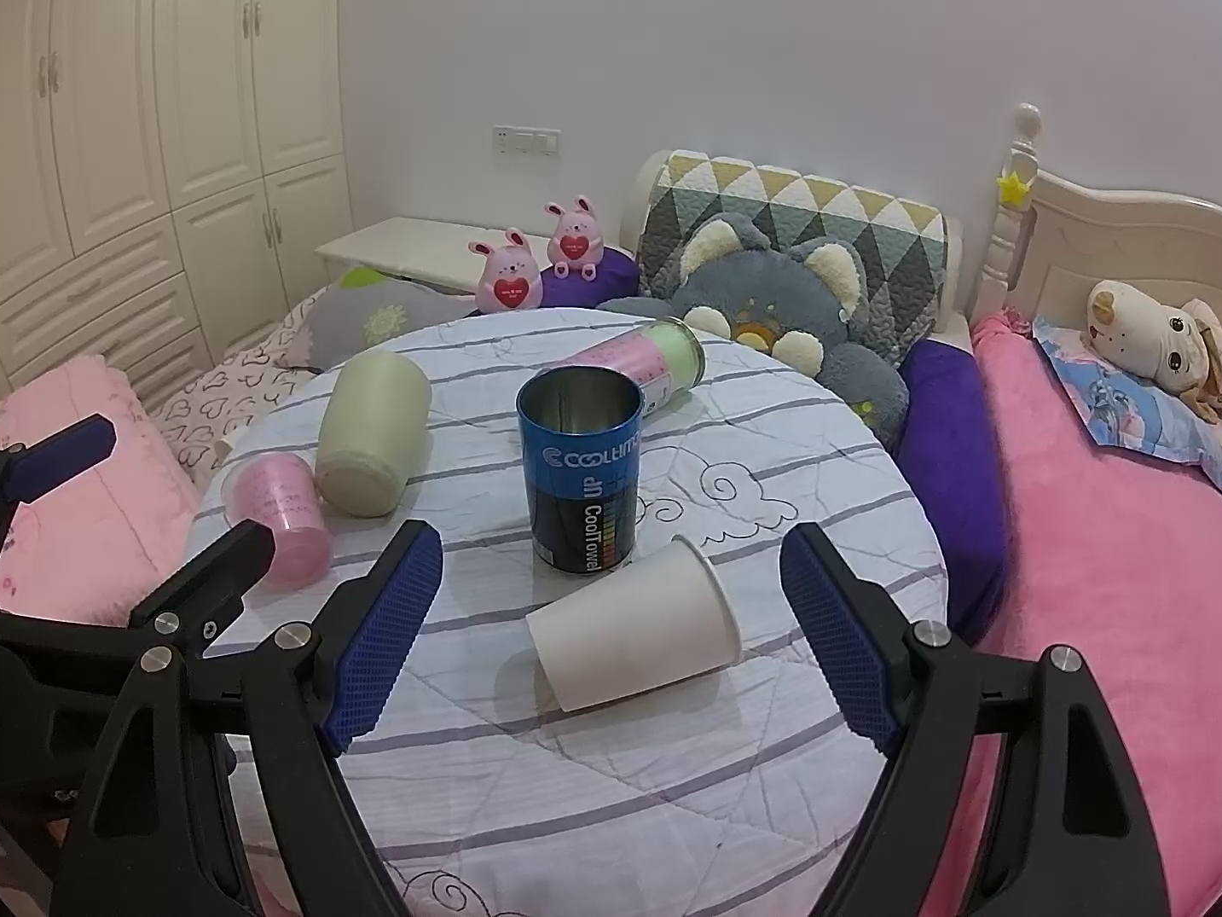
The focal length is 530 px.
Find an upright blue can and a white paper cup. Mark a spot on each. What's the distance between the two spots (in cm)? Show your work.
Upright blue can: pixel (582, 474), depth ~ 25.4 cm
White paper cup: pixel (636, 636), depth ~ 20.6 cm
Difference in the image plane ~ 6.8 cm
Depth difference = 25.4 - 20.6 = 4.8 cm
Distance = sqrt(difference in the image plane**2 + depth difference**2) = sqrt(6.8**2 + 4.8**2) = 8.3 cm
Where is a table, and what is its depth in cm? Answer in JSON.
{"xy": [619, 790], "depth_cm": 18.7}
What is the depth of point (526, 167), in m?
1.428
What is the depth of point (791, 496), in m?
0.352
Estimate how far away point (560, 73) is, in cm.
122.0
